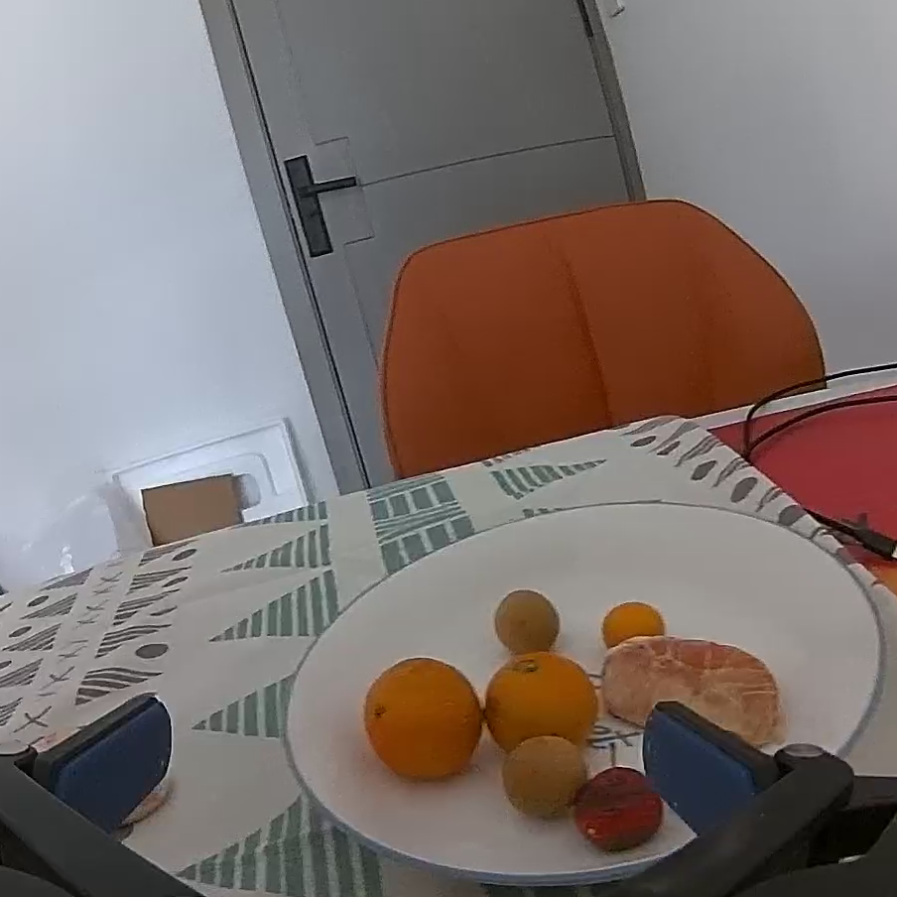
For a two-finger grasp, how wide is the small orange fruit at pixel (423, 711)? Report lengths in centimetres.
approx. 3.8cm

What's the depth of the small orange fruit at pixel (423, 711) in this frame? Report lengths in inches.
approx. 9.1in

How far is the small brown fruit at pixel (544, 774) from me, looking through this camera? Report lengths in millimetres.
approx. 208mm

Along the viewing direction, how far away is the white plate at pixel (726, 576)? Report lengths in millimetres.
approx. 276mm

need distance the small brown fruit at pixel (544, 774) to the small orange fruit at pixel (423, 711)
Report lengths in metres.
approx. 0.045m

